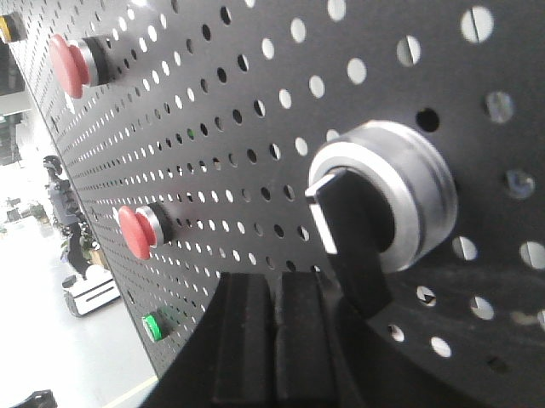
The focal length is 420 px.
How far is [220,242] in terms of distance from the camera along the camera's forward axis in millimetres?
233

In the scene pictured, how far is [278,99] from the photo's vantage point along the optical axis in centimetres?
14.5

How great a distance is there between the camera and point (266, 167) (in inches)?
6.57

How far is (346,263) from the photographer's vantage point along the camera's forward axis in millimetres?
109

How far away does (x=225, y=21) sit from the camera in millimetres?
152

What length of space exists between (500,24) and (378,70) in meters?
0.031

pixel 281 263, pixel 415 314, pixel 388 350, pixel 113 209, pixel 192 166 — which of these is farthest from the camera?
pixel 113 209

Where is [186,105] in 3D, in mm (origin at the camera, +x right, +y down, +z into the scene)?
(-41, -41, 201)

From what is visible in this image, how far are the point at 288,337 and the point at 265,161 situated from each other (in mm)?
94

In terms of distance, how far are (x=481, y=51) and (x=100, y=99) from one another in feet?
0.913

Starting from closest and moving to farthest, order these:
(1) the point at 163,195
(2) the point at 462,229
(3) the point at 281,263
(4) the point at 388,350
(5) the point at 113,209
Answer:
(4) the point at 388,350, (2) the point at 462,229, (3) the point at 281,263, (1) the point at 163,195, (5) the point at 113,209

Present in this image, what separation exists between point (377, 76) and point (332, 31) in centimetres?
1.9

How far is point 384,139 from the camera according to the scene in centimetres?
10.8

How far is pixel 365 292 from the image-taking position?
111mm

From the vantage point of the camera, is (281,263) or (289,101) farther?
(281,263)

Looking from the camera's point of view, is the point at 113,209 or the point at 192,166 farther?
the point at 113,209

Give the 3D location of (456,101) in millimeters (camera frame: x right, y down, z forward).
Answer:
(42, -20, 96)

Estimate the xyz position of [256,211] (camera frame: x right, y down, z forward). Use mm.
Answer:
(-7, 9, 188)

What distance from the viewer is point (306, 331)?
3.34 inches

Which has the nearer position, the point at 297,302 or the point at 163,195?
the point at 297,302

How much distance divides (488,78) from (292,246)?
10.5 centimetres

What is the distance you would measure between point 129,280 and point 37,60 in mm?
256

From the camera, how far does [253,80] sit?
0.151 metres
